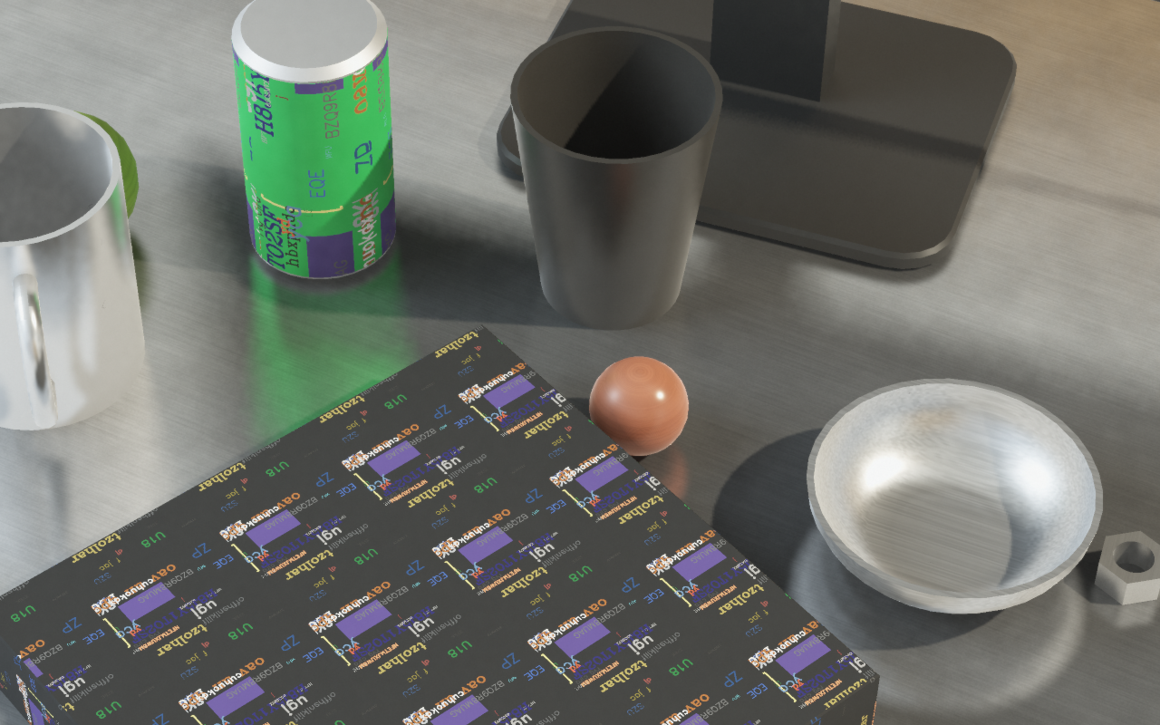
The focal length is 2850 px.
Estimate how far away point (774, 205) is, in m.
1.301
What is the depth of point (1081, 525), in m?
1.150
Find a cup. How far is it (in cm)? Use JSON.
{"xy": [613, 207], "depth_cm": 119.1}
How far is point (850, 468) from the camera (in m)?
1.181
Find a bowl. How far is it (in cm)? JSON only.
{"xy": [953, 495], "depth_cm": 118.6}
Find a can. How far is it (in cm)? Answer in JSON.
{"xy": [315, 133], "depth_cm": 121.0}
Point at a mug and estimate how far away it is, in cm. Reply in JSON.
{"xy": [63, 272], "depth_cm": 115.4}
